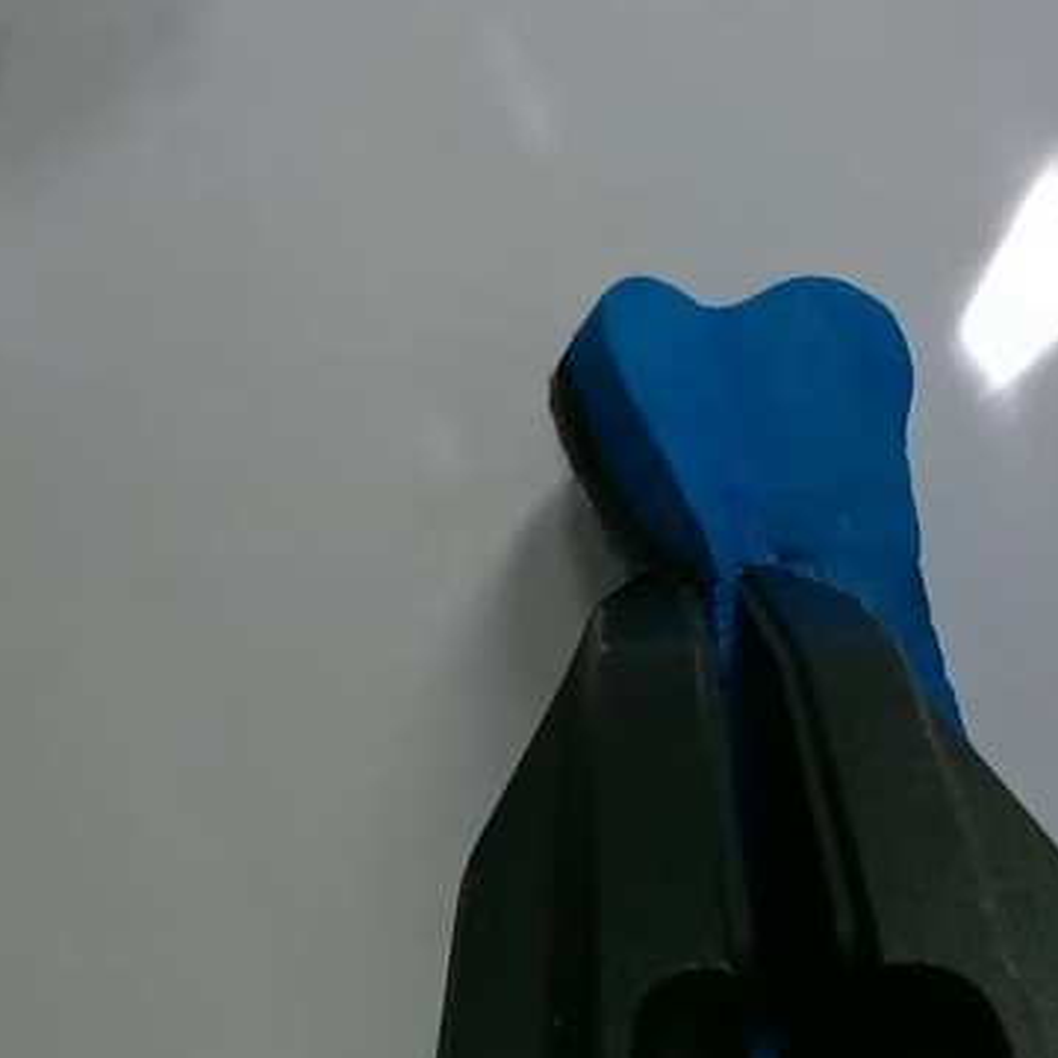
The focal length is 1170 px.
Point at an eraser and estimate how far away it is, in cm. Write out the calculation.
Location: (755, 437)
Opposite edges: (620, 529), (912, 487)
Size in the image = √((912 - 620)² + (529 - 487)²) = 295 px
Actual size ≈ 2.9 cm
Depth = focal length · actual size / size in the image = 1170 · 2.9 / 295 = 11.5 cm
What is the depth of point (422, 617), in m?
0.120
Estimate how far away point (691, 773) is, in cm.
6.7
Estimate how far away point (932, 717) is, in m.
0.072
